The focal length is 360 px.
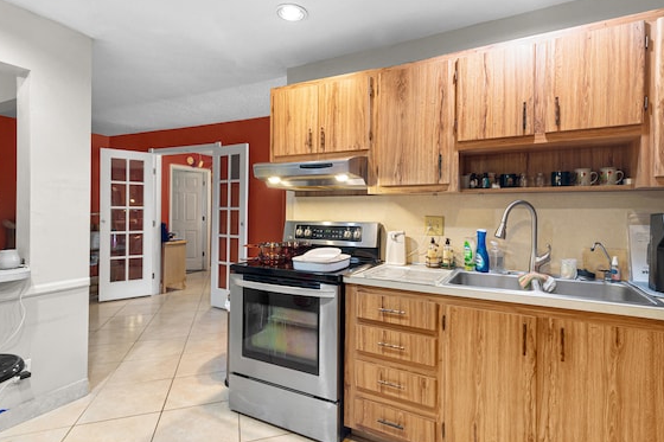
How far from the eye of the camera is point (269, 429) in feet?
6.92

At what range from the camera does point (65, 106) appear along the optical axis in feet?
7.73

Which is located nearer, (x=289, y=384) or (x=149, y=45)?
(x=289, y=384)

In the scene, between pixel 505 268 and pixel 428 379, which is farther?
pixel 505 268

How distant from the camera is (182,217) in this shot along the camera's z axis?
7122 millimetres

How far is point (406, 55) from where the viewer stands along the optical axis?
97.2 inches

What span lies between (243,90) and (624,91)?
10.1ft

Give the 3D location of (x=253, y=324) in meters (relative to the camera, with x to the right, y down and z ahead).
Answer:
(-0.48, 0.63, 2.22)

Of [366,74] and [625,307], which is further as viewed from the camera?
[366,74]

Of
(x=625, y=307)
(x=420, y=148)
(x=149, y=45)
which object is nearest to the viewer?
(x=625, y=307)

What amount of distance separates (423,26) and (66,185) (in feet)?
8.32

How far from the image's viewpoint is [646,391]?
1345 millimetres

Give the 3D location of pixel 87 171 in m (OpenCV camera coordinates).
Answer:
(-1.66, -0.34, 2.48)

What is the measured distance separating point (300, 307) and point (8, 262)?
169 cm

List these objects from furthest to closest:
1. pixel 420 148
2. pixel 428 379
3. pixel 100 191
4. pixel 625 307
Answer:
pixel 100 191 > pixel 420 148 > pixel 428 379 > pixel 625 307

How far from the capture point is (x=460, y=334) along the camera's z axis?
1682 mm

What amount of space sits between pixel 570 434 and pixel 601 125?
1405 mm

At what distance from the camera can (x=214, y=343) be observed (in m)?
3.43

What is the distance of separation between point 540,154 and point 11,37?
124 inches

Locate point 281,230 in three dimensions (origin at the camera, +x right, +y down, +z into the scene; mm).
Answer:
(-617, 117, 4433)

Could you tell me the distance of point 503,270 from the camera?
7.08 feet

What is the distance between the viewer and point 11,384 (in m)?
2.13

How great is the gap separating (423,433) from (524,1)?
240 cm
